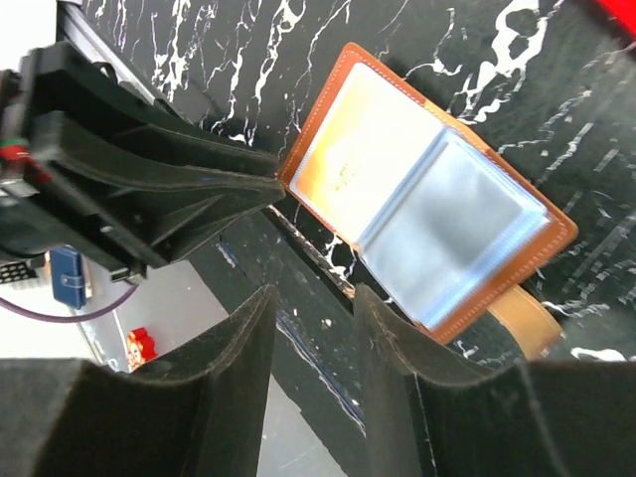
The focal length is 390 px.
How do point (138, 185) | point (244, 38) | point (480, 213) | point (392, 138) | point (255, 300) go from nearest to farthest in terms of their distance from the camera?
point (255, 300) < point (138, 185) < point (480, 213) < point (392, 138) < point (244, 38)

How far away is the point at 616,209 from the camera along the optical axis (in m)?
0.169

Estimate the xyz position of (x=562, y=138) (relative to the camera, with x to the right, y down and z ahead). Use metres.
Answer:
(0.113, -0.048, 0.178)

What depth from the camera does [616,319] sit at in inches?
6.91

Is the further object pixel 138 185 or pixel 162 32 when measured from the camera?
pixel 162 32

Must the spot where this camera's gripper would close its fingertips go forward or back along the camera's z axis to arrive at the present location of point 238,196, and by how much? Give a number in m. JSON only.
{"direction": "forward", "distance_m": 0.071}

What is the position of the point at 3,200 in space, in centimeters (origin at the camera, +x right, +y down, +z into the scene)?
(-12.9, -1.7, 15.7)

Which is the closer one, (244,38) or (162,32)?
(244,38)

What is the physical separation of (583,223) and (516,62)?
83mm

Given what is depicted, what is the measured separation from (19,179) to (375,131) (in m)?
0.168

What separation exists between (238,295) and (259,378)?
28.2 centimetres

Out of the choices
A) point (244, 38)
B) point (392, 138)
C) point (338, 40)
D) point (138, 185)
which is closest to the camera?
point (138, 185)

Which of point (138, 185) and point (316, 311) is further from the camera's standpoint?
point (316, 311)

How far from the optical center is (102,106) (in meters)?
0.177

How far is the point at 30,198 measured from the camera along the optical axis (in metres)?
0.153

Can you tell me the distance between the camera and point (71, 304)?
0.684 metres

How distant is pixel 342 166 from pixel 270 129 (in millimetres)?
97

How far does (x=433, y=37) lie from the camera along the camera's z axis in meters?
0.210

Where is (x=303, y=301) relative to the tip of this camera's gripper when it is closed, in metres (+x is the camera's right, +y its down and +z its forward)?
(-0.011, 0.029, 0.173)

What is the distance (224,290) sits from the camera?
392 mm

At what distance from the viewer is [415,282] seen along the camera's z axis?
0.226m

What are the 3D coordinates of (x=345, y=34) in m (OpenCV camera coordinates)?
(0.017, -0.133, 0.247)

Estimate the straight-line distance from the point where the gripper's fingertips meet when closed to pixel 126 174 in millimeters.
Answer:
97

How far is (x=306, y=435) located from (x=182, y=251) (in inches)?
8.43

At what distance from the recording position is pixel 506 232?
0.622 ft

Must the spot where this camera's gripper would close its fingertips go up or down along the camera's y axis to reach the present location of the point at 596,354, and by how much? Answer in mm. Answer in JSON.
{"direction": "down", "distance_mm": 33}

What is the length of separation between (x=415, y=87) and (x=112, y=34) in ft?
1.383
